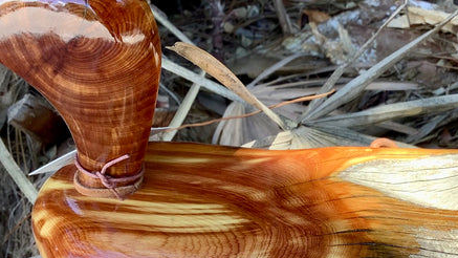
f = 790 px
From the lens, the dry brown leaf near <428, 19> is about 104.4 cm away.
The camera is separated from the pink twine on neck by 64.0 cm.
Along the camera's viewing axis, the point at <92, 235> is 62.0 cm out.
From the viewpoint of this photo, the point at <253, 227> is 62.2 cm away.
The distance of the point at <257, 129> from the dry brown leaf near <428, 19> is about 30.1 cm.
